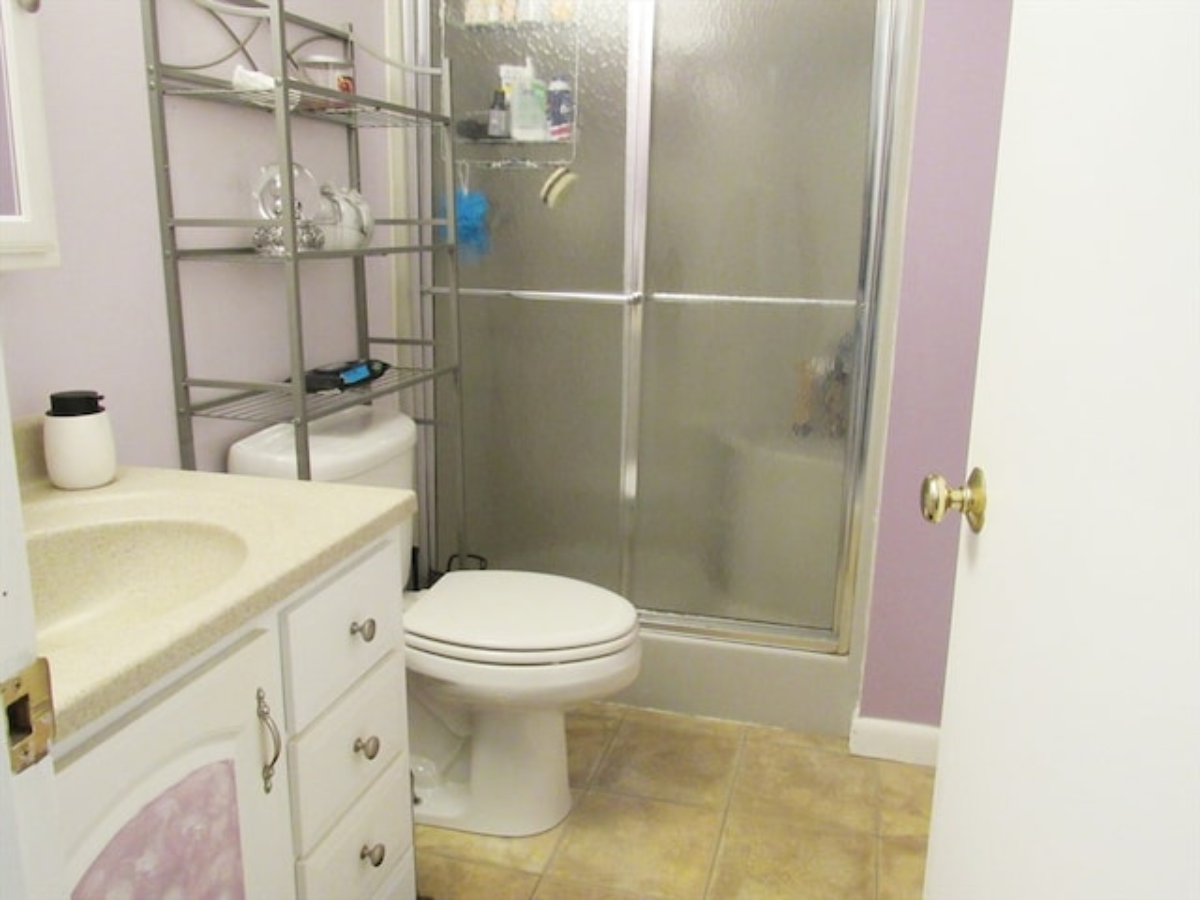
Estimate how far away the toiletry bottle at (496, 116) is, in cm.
233.4
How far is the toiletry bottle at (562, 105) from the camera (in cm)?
229.9
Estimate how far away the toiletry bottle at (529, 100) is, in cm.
231.2
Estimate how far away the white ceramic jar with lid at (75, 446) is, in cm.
138.9
